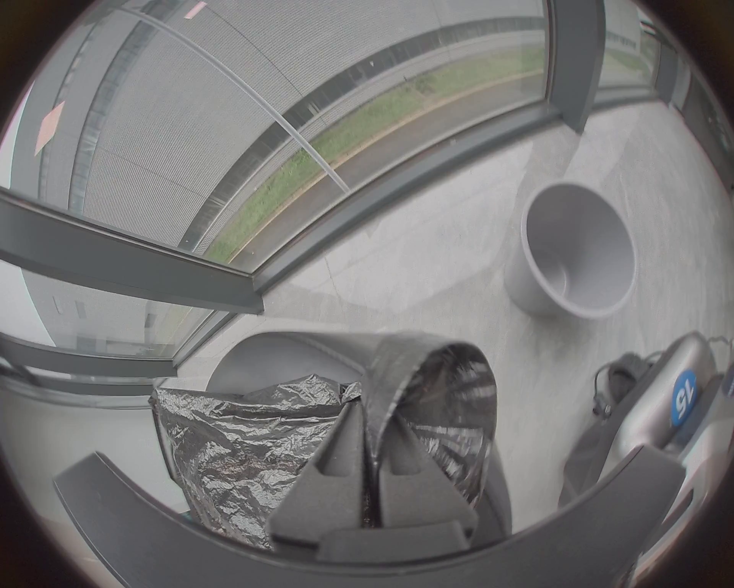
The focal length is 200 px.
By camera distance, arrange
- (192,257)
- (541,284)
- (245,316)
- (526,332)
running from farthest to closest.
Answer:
(245,316), (192,257), (526,332), (541,284)

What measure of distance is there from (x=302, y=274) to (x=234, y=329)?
17.89 inches

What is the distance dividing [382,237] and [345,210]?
15.6 centimetres

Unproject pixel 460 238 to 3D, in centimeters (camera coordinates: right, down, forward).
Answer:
(25.0, -15.0, 49.0)

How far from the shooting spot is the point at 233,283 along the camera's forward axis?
64.4cm

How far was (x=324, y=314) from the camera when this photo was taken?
24.03 inches

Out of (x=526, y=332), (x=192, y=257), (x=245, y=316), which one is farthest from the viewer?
(x=245, y=316)

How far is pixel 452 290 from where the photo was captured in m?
0.485

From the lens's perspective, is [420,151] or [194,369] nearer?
[420,151]

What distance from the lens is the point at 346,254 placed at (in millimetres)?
613

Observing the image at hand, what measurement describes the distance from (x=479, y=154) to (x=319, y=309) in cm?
71.2

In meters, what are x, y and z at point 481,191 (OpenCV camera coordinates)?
(0.323, -0.295, 0.477)

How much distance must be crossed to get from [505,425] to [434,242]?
514mm

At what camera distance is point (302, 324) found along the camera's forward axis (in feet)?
2.094

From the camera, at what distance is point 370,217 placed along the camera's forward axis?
60.1 centimetres

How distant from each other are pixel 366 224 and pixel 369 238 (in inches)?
1.98

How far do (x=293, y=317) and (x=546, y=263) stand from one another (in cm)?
77.0

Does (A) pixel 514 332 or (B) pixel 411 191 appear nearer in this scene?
(A) pixel 514 332

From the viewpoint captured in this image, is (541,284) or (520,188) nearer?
(541,284)

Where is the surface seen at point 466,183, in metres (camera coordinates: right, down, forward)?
(0.288, -0.324, 0.496)

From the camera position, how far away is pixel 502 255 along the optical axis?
443mm

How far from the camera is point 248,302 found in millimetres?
670

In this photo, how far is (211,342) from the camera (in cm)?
85.5
